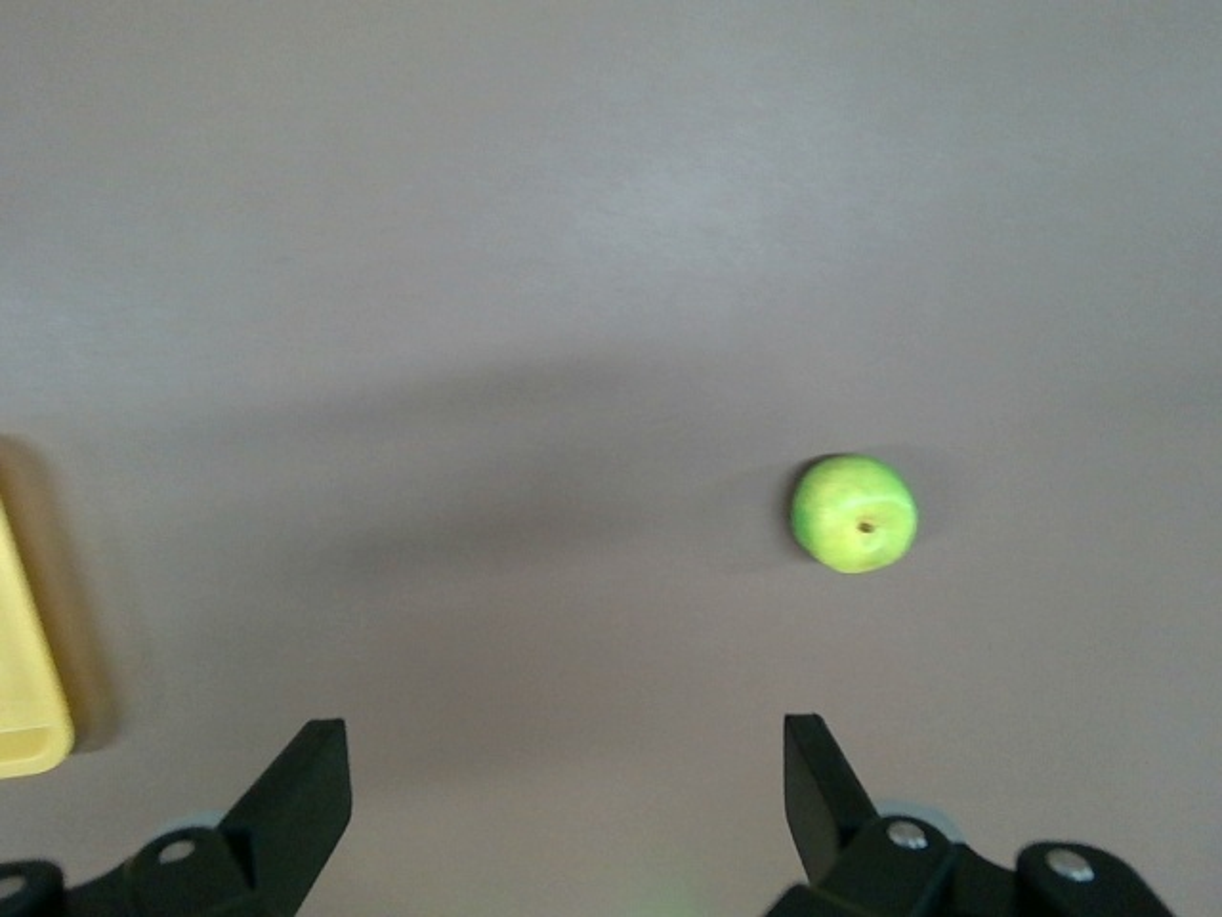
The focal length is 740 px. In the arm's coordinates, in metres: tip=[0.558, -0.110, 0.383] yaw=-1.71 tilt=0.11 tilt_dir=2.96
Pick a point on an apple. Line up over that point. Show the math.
Apple: pixel (854, 507)
Spot straight below the gripper: (597, 426)
Gap right in the picture ≈ 0.172 m
Gap up in the picture ≈ -0.048 m
Picture right, in the arm's axes = (cos(yaw), sin(yaw)) = (cos(-1.71), sin(-1.71)) = (-0.139, -0.990)
Picture up, in the arm's axes = (-sin(yaw), cos(yaw)) = (0.990, -0.139)
Move = gap right × picture right + gap up × picture up = 0.172 × (-0.139, -0.990) + (-0.048) × (0.990, -0.139) = (-0.071, -0.164) m
New position = tip + move = (0.558, -0.110) + (-0.071, -0.164) = (0.487, -0.274) m
Length of the move = √((-0.071)² + (-0.164)²) = 0.179 m
Lined up before the move (within 0.02 m)? 0.179 ≥ 0.02, so no
